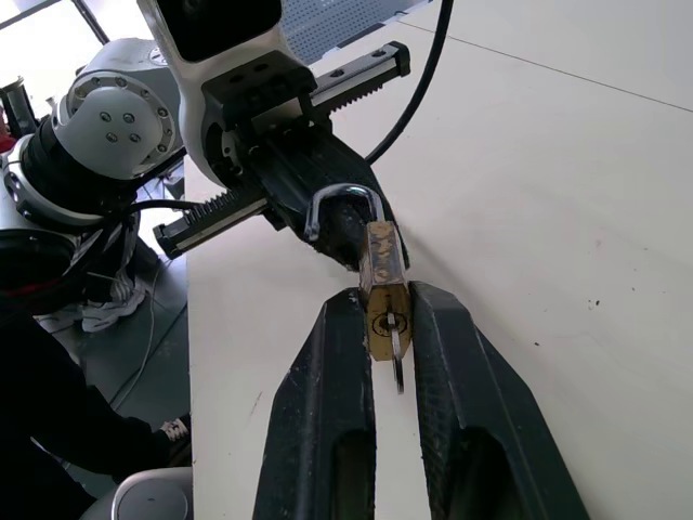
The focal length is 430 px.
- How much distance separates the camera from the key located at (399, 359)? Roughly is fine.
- Maybe 9 cm.
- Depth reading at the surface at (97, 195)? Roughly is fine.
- Maybe 25 cm.
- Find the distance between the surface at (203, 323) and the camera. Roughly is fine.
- Around 31 cm.
